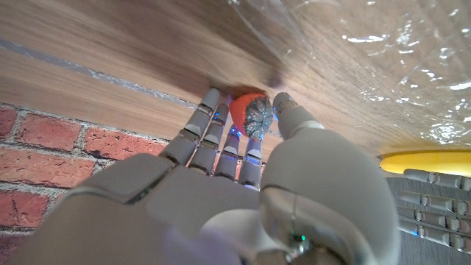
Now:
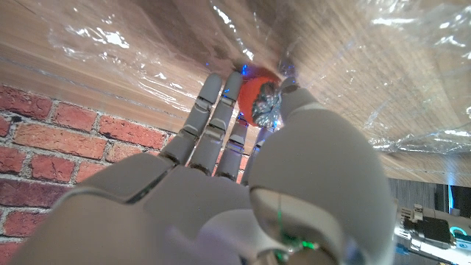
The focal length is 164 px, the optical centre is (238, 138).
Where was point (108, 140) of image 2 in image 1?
[97, 160]
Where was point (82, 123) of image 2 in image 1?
[59, 140]
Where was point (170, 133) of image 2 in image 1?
hidden
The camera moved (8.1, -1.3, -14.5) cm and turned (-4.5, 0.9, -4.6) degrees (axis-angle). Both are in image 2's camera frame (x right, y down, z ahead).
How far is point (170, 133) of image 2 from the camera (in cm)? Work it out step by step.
Match in image 1: hidden, so can't triangulate
Depth by eye ≈ 60.7 cm
